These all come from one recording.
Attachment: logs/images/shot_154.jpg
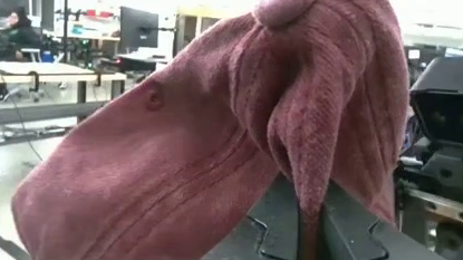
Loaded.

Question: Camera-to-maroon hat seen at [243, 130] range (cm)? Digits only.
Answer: 10.7

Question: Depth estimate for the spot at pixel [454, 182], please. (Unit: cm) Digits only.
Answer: 21.2

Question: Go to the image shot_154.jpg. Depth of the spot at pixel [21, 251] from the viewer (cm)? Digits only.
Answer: 215.8

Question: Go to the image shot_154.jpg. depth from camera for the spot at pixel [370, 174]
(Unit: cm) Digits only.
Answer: 10.0

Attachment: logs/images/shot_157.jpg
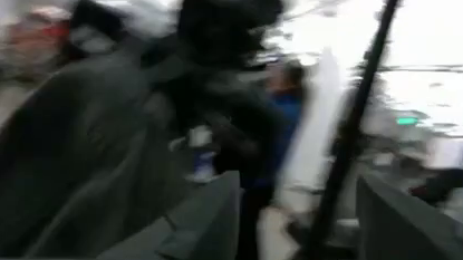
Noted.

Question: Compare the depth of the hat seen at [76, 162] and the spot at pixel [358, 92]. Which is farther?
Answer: spot at pixel [358, 92]

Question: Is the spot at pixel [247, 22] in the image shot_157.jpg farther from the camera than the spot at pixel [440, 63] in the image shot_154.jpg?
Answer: Yes.

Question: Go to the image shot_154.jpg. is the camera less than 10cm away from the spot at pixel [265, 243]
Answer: Yes.

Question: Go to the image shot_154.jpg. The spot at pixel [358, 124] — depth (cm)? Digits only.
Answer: 9.5

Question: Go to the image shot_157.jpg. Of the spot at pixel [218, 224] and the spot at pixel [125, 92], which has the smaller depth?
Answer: spot at pixel [218, 224]

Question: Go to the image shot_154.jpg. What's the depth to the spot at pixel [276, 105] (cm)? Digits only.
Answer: 9.2

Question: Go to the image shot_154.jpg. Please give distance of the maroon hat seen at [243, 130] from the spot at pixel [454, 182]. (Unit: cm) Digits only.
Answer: 17.5

